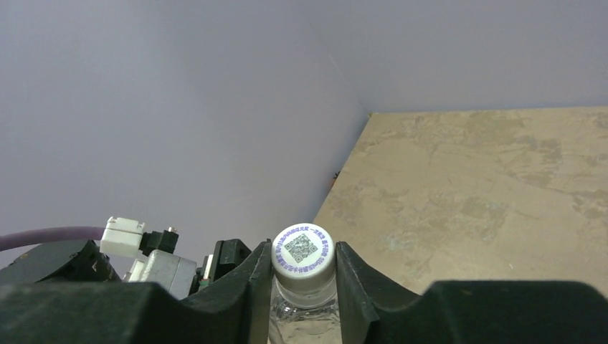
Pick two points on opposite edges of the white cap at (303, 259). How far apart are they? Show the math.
Physical size ≈ 2.8 cm
Endpoints: (302, 223), (304, 293)
Apparent size = √((304 − 302)² + (293 − 223)²) = 70 px
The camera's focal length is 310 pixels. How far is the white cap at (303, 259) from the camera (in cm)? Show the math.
Distance = focal length × physical size / apparent size = 310 × 2.8 / 70 = 12.4 cm
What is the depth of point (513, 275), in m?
0.46
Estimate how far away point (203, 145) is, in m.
0.59
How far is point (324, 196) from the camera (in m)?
0.82
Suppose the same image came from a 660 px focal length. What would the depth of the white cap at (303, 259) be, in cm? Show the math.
Distance = focal length × physical size / apparent size = 660 × 2.8 / 70 = 26.4 cm
